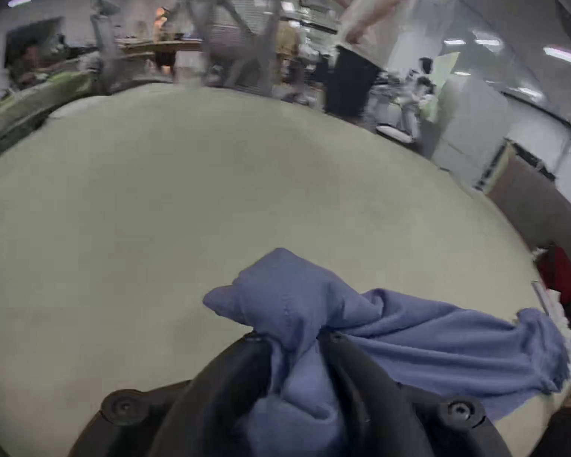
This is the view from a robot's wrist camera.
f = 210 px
Q1. pixel 284,107 vs pixel 321,256, which is further away
A1. pixel 284,107

Q2. What's the z-distance of pixel 442,227 from the camera? In mm, please.
A2. around 351mm

Q3. Estimate how far from the lens pixel 421,129 is. In mm, please.
A3. around 2884mm

Q4. How far away does pixel 142,101 sit from the point where this was shot? In mm, please.
A4. around 506mm

Q5. Compute the depth of pixel 317,220 in camera coordinates. In mm, please.
A5. around 253mm

Q6. How far apart, point to point, are pixel 142,101 and pixel 344,179? In mm, please.
A6. around 672mm

